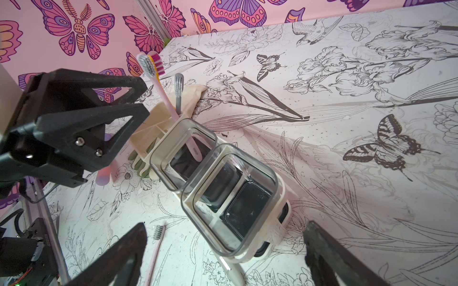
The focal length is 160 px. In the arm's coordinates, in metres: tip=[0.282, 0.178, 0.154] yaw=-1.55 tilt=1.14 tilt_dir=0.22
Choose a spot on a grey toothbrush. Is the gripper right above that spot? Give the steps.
Grey toothbrush: at (180, 87)
Where the gripper would land: (248, 241)
Error right in the image ~ -0.055 m
Error up in the image ~ 0.143 m
Image right, in the arm's axes = (cos(yaw), sin(yaw)) = (cos(-1.55), sin(-1.55)) = (0.021, -1.000)
Image up, in the arm's axes = (-sin(yaw), cos(yaw)) = (1.000, 0.021)
Move = error right * image right + error up * image up = -0.055 * (0.021, -1.000) + 0.143 * (1.000, 0.021) = (0.142, 0.058) m
Target = tip + move = (0.282, 0.178) + (0.142, 0.058) = (0.424, 0.236) m
Distance to move = sqrt(0.142**2 + 0.058**2) = 0.153 m
Lined up (within 0.02 m)? 0.153 >= 0.02, so no
